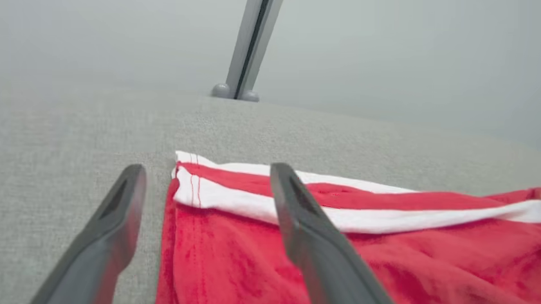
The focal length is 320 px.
Prompt: depth from camera for the spot at column 314, row 149
Reply in plain English.
Response: The camera sees the spot at column 314, row 149 at a depth of 32.9 cm.

Prompt: What's the camera depth reading for the spot at column 73, row 7? Reply in plain English.
Response: Judging by eye, the spot at column 73, row 7 is 51.7 cm from the camera.

Prompt: Need depth of the spot at column 122, row 72 from the camera. Reply in plain English.
Response: Along the camera's viewing axis, the spot at column 122, row 72 is 61.7 cm out.

Prompt: how far behind the spot at column 451, row 233, depth-wise, is the spot at column 374, row 126? Reply in plain English.
Response: From the viewpoint, the spot at column 374, row 126 is farther than the spot at column 451, row 233 by approximately 21.5 cm.

Prompt: Can you tell how far the spot at column 54, row 232 is from the camera? Reply in plain English.
Response: Measured from the camera, the spot at column 54, row 232 is 16.3 cm away.

Prompt: How far is the spot at column 54, row 232 away from the spot at column 73, row 7? Reply in plain English.
Response: Measured point to point, the spot at column 54, row 232 and the spot at column 73, row 7 are 52.5 cm apart.

